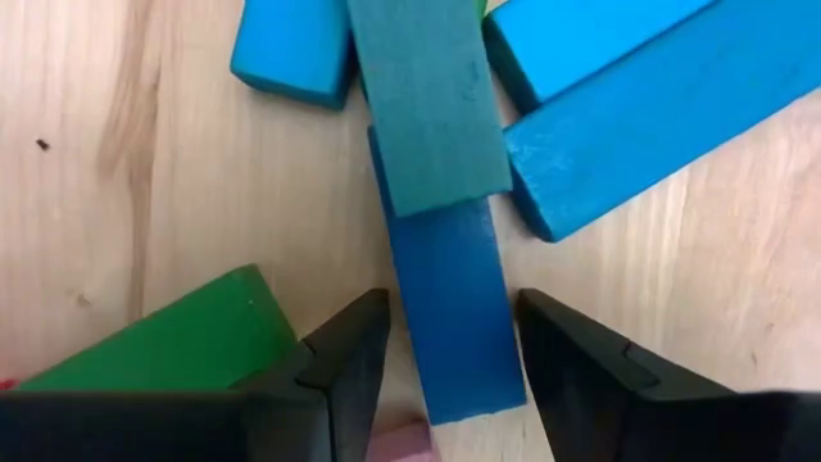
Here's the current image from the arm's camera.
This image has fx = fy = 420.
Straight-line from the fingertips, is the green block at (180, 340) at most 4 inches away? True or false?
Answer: true
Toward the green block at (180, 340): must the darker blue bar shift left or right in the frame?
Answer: left
